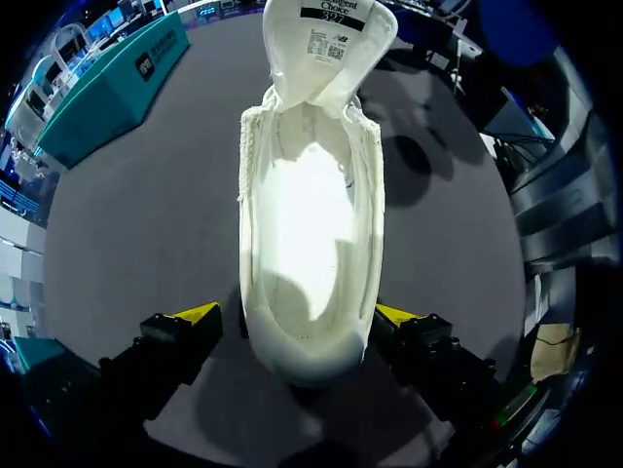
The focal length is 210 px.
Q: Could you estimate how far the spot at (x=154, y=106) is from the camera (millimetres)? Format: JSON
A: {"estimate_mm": 246}
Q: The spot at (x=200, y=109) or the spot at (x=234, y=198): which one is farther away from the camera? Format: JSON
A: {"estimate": "spot at (x=200, y=109)"}
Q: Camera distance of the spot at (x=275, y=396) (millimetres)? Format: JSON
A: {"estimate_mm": 151}
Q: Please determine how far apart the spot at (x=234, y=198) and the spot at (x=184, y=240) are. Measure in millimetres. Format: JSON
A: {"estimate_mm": 69}
